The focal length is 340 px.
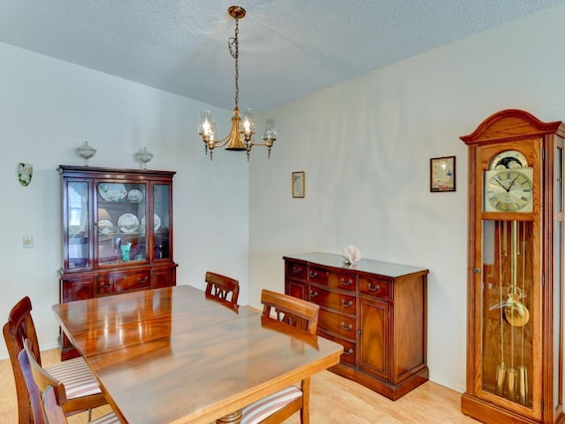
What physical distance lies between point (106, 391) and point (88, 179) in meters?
2.64

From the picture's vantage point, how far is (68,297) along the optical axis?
322cm

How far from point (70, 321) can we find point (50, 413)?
40.0 inches

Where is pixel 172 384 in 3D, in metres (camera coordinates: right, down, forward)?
(-0.40, 0.63, 1.24)

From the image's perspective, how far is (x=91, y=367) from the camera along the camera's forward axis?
1380mm

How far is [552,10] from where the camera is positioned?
226 cm

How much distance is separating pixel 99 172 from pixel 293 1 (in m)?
2.40

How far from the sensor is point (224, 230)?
15.4 feet

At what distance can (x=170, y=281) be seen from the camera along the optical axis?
3771 mm

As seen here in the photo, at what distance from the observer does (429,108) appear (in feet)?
9.50

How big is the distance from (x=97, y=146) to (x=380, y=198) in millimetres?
3004

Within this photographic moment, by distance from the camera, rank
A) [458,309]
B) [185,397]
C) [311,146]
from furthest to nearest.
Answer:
[311,146] → [458,309] → [185,397]

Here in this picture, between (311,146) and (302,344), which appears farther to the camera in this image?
(311,146)

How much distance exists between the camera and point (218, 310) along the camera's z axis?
2.13 meters

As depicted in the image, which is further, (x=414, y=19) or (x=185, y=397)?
(x=414, y=19)

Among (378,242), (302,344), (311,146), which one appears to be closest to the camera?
(302,344)

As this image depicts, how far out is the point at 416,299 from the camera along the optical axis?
2798mm

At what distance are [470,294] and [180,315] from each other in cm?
194

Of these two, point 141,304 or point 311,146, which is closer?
point 141,304

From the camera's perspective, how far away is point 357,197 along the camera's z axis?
3466mm

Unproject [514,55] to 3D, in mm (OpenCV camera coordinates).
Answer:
(1662, -1121, 2427)

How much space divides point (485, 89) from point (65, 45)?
11.7 ft

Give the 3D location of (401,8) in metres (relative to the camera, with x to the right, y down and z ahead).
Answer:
(0.81, -1.38, 2.31)
